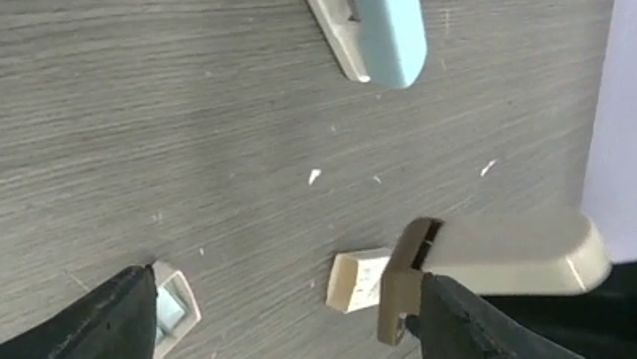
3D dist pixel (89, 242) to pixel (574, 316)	18 cm
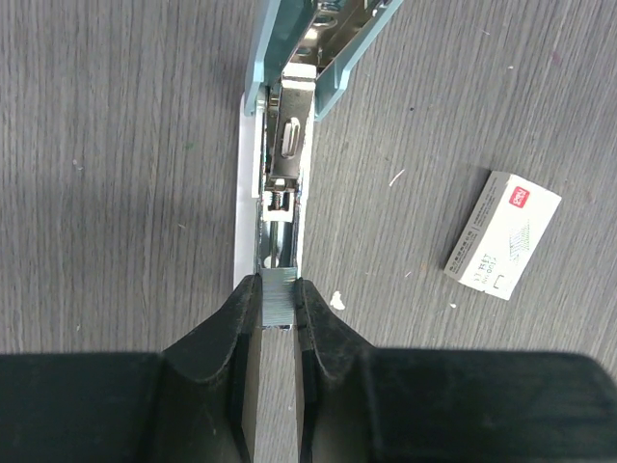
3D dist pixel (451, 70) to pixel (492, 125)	3 cm
